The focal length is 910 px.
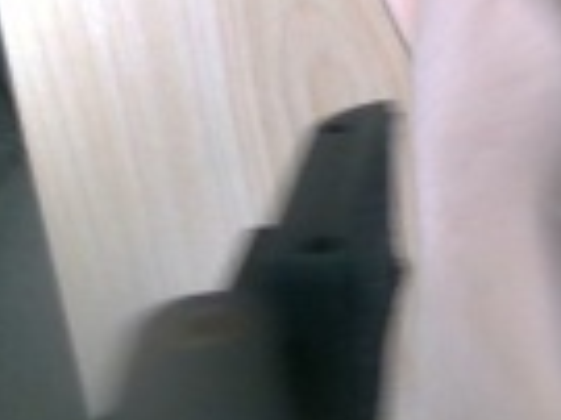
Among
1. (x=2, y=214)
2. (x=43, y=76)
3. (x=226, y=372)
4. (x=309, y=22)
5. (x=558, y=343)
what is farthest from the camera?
(x=2, y=214)

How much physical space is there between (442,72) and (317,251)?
10.9cm

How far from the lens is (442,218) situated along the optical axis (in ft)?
0.59

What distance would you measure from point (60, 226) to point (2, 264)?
116 millimetres

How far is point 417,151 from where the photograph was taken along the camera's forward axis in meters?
0.18

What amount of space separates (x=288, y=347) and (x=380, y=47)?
0.12 metres

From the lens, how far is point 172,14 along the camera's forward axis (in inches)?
8.15

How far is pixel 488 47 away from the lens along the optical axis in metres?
0.18

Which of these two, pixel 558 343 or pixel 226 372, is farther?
pixel 558 343

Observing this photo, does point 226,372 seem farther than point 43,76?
No

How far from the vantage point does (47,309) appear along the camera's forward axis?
31.2cm

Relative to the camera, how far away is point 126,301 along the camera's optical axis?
0.21 m

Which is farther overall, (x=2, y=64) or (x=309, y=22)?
(x=2, y=64)

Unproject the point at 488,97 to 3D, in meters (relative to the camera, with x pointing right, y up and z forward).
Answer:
(0.041, 0.022, 0.176)

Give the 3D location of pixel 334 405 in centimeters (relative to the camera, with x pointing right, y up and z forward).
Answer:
(0.5, -1.7, 8.0)

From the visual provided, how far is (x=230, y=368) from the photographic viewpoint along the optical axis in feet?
0.22

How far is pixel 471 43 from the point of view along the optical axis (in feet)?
0.58

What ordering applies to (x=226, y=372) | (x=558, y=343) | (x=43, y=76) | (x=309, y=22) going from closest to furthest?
(x=226, y=372), (x=558, y=343), (x=309, y=22), (x=43, y=76)

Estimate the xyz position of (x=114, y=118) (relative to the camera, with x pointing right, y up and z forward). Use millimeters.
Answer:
(-36, 21, 212)

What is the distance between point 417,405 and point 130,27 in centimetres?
10.4

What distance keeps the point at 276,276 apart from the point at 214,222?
0.421 ft

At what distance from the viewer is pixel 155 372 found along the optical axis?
0.07m

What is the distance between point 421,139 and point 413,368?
0.05 m
